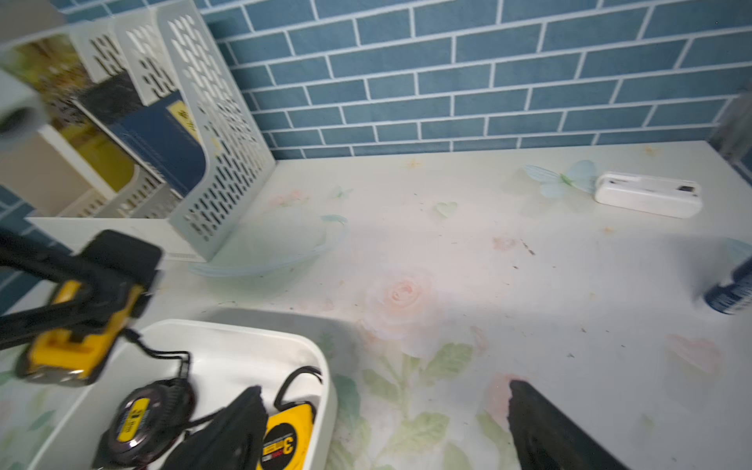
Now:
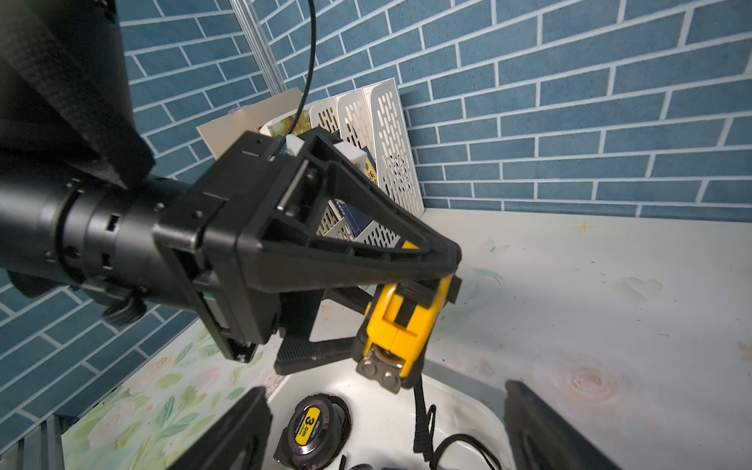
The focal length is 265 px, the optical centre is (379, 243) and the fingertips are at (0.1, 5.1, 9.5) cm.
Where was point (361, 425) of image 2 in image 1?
[207, 395]
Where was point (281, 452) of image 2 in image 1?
[101, 459]
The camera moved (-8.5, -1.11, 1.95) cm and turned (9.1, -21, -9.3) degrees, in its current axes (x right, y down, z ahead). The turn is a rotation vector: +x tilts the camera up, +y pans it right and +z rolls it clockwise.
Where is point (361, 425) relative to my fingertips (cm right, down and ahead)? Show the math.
Same point in image 1: (207, 395)
Lens distortion: small
With the camera's turn undone = (207, 395) rotated by (-9.1, 21, 9.3) degrees = (291, 403)
Disparity in x = 291 - 361 = -70 px
Pixels from centre = 291 - 379 = -88 px
Depth = (focal length * move right - pixels from centre * move ahead) / disparity = (265 * (-8.5) - (-88) * 1.95) / (-70) = (-2252.5 - (-171.6)) / (-70) = -2080.9 / (-70) = 29.7 cm
Right of the camera ≈ -2.1 cm
Down from the camera ≈ 19.1 cm
From the fingertips = (right, down, depth) - fingertips = (-2.1, 19.1, 29.7) - (0.1, 5.1, 9.5) = (-2.2, 14.0, 20.2) cm
Between the fingers? no
